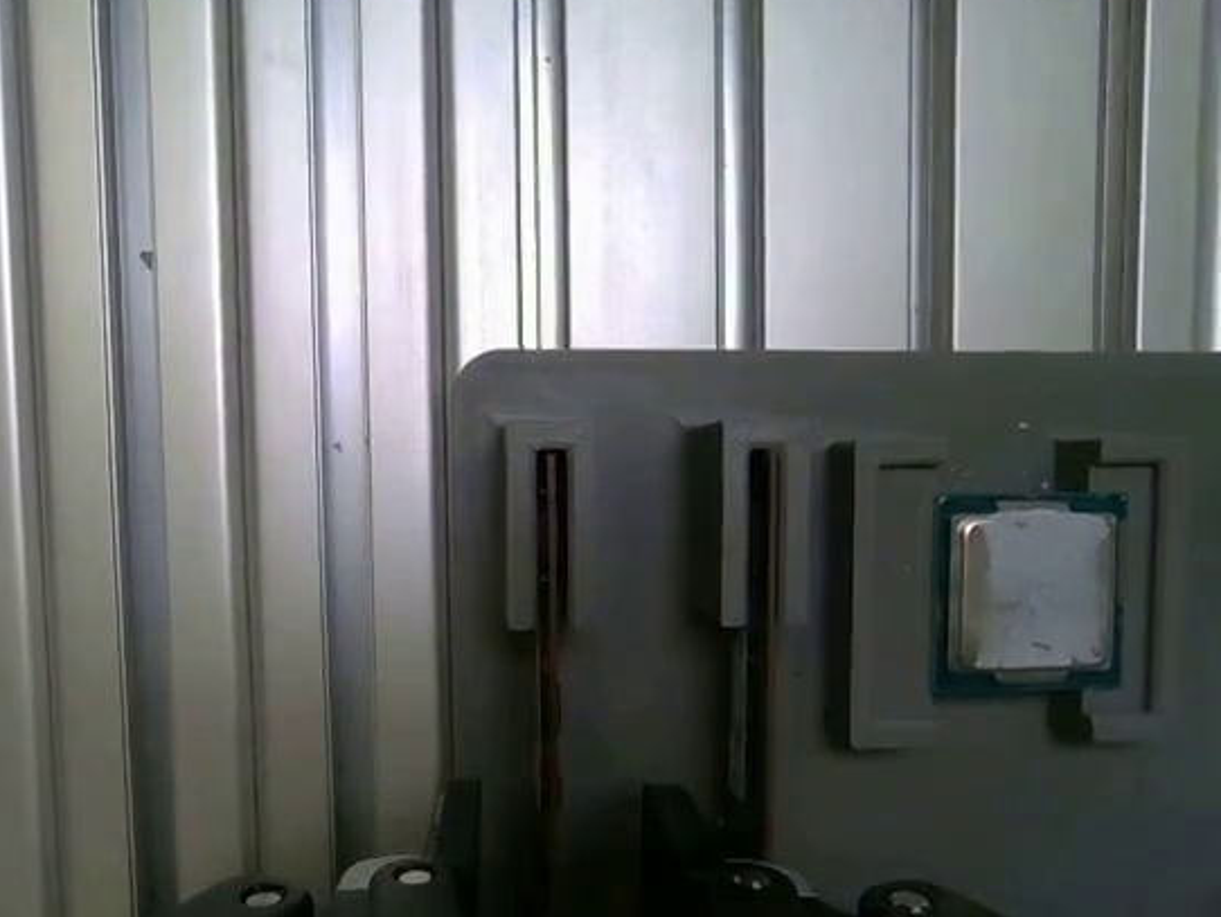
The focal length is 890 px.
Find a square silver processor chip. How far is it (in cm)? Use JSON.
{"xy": [1032, 568], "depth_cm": 16.1}
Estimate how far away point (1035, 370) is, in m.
0.171
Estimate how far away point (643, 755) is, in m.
0.170
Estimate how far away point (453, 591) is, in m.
0.170
